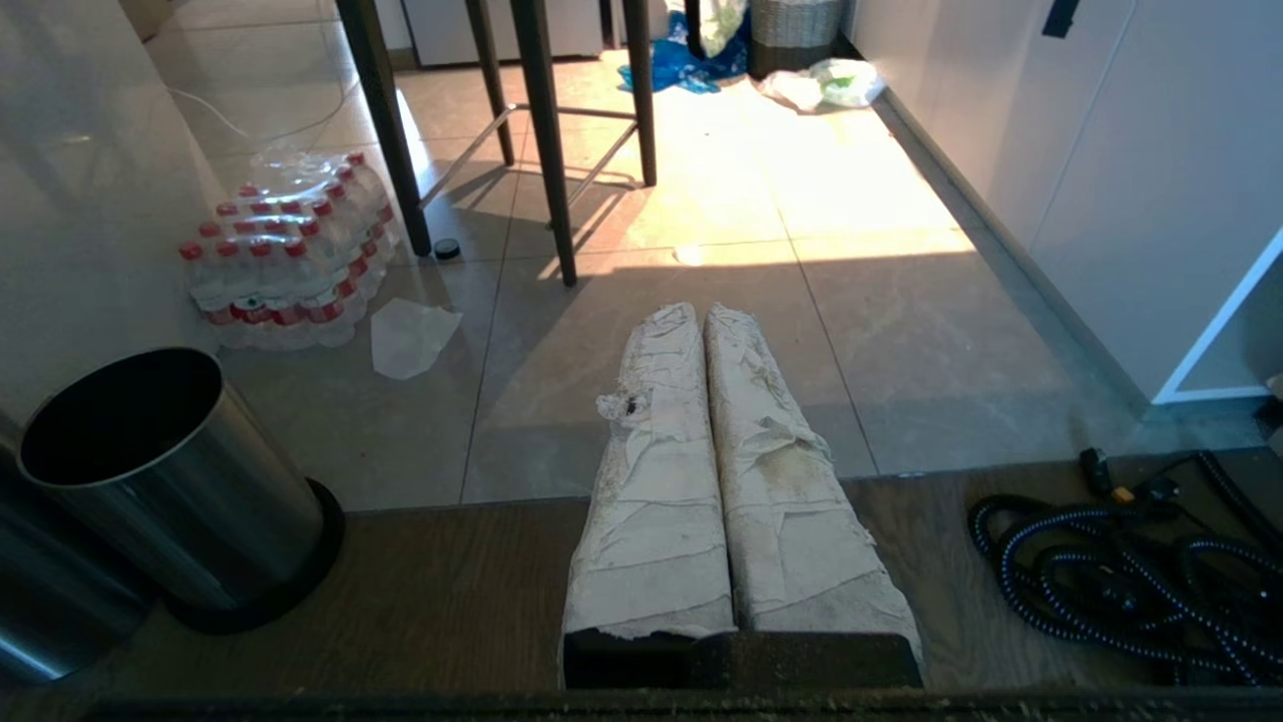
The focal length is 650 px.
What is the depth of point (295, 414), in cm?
108.4
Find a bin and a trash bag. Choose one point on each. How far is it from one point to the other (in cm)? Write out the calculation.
Bin: pixel (216, 527), depth ≈ 71.8 cm
Trash bag: pixel (679, 68), depth ≈ 201.7 cm
Gap in the image plane ≈ 125.2 cm
Depth gap = 201.7 − 71.8 = 129.9 cm
Distance = √(gap in the image plane² + depth gap²) = √(125.2² + 129.9²) = 180.4 cm
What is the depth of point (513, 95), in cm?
201.8
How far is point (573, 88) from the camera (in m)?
2.042
